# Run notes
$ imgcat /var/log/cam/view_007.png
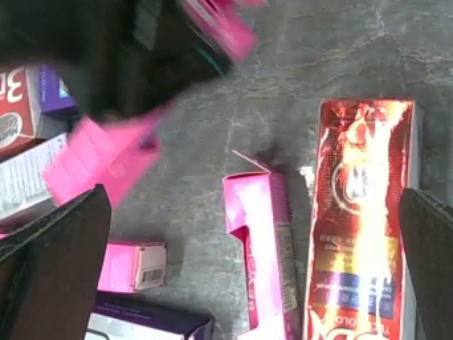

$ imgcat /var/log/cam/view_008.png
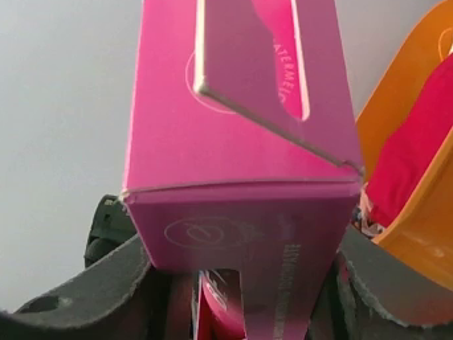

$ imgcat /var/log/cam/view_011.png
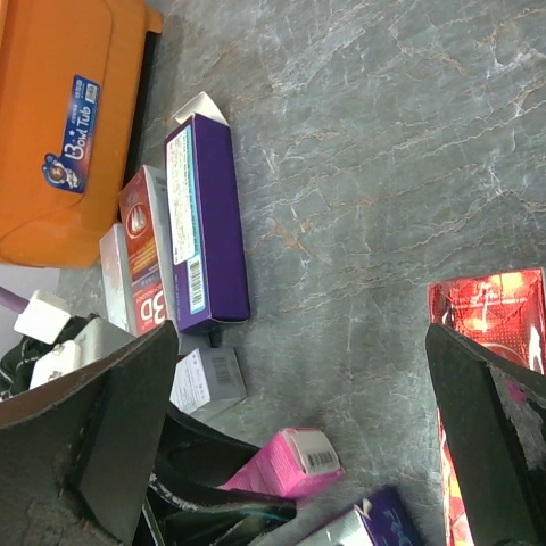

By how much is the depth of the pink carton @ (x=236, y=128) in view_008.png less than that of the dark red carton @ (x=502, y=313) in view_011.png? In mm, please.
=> 122
